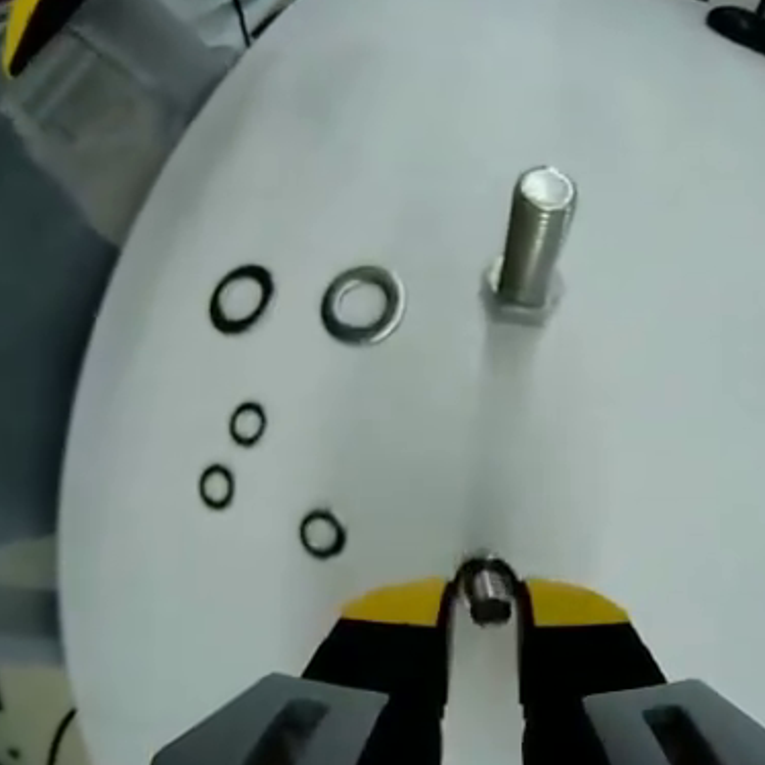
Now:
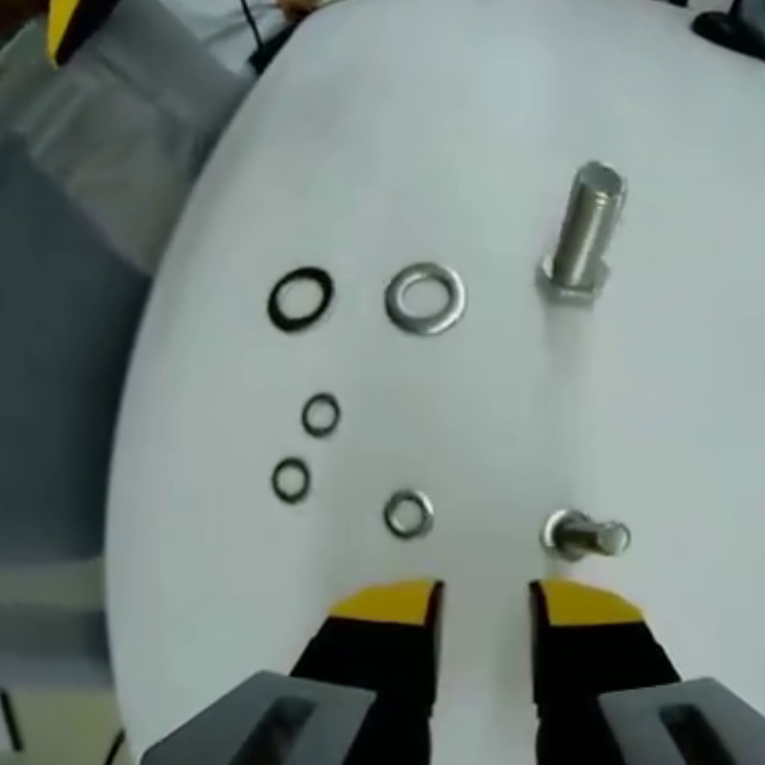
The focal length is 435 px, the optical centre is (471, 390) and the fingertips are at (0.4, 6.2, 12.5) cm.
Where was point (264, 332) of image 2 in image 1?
[203, 332]
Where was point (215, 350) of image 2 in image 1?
[159, 348]
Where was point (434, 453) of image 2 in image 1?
[357, 467]
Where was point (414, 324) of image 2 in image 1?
[348, 332]
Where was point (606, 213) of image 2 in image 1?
[552, 229]
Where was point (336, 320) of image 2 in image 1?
[273, 323]
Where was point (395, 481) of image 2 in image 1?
[314, 497]
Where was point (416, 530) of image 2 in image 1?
[329, 549]
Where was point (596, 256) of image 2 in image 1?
[545, 271]
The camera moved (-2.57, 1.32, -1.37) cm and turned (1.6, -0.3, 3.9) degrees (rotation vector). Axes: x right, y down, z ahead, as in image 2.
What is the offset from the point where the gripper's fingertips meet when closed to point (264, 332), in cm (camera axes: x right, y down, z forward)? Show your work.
Same point in image 1: (203, 332)
Lens distortion: too large to triangulate
Estimated depth ≈ 18.5 cm
Right of the camera ≈ -9.6 cm
Down from the camera ≈ -2.7 cm
From the fingertips = (right, down, depth) - fingertips = (-9.6, -2.7, 18.5) - (0.4, 6.2, 12.5) = (-10.0, -8.9, 6.0) cm
If I closed now, would that point be between the fingertips? no
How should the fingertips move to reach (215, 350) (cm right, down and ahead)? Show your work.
Same point in image 1: (159, 348)
Lens distortion: too large to triangulate
Estimated depth ≈ 18.2 cm
Right of the camera ≈ -12.2 cm
Down from the camera ≈ -1.9 cm
From the fingertips = (right, down, depth) - fingertips = (-12.2, -1.9, 18.2) - (0.4, 6.2, 12.5) = (-12.6, -8.1, 5.7) cm
If I closed now, would that point be between the fingertips? no
